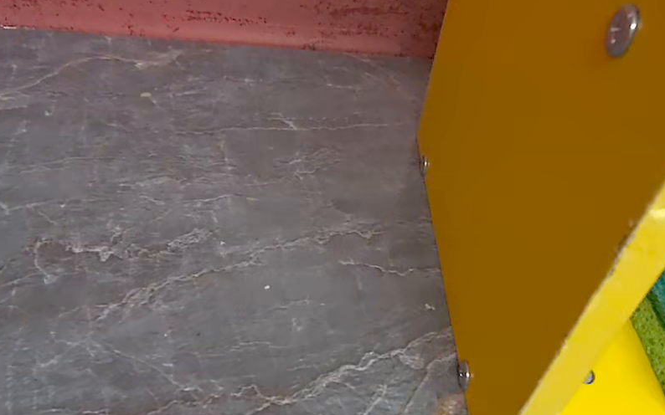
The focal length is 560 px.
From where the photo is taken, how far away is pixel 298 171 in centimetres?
31.7

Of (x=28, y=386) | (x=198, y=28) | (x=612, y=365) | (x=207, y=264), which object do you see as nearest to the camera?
(x=28, y=386)

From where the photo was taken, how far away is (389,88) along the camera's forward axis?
0.391 meters

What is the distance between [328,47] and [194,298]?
26.5 cm

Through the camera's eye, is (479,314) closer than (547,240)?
No

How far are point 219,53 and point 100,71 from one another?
81 mm

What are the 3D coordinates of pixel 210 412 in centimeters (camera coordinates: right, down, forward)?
(-4.7, 7.3, 20.7)

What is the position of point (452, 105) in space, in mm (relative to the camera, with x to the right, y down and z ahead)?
(56, -45, 279)

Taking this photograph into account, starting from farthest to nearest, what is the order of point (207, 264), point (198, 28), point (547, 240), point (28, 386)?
point (198, 28)
point (207, 264)
point (28, 386)
point (547, 240)

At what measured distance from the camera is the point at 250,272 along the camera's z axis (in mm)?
258

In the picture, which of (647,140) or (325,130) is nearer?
(647,140)

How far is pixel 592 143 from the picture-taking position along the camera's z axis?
0.483 ft

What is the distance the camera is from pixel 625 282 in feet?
0.449

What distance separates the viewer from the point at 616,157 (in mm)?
136

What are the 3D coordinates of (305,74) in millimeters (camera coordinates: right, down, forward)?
(-21, -84, 392)

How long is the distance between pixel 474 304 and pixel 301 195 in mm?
113

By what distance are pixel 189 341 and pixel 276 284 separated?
47mm

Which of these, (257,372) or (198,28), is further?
(198,28)

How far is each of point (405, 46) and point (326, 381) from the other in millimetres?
301

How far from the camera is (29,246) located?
0.834 ft

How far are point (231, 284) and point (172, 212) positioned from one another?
0.054 m

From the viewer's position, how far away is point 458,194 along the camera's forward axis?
25.6 cm

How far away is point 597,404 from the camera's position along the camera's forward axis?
0.215 metres
